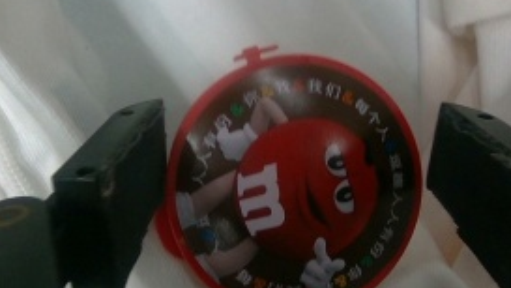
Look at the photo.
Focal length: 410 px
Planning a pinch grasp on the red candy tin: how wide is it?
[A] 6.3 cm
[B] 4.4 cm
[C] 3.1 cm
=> A
